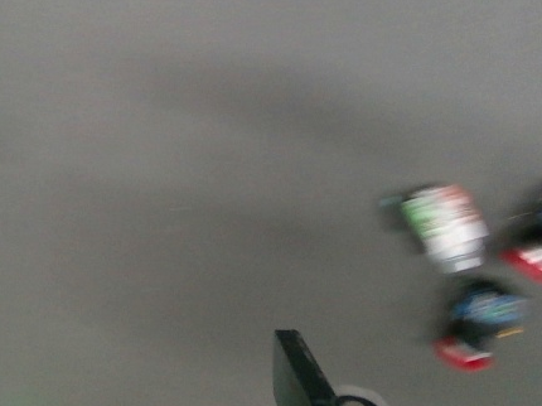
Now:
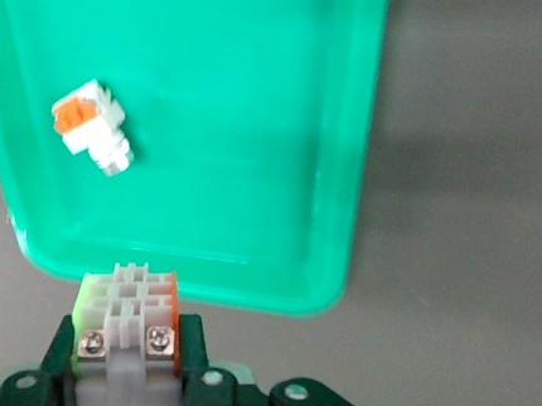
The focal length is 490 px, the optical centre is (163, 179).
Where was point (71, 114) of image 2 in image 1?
out of view
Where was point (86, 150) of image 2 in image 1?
out of view
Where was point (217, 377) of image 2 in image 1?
on the gripper
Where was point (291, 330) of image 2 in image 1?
out of view
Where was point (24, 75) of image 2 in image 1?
out of view
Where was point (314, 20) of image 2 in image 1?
out of view
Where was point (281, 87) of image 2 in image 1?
out of view
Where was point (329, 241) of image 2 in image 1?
out of view
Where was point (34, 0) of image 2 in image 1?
out of view
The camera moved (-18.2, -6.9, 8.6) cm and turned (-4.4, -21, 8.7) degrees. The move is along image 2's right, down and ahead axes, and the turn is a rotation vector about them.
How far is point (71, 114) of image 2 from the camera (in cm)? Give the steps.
Same point in image 1: out of view, so can't triangulate
Depth ≈ 33.0 cm
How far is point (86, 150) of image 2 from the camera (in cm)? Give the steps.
Same point in image 1: out of view, so can't triangulate
Depth ≈ 38.1 cm
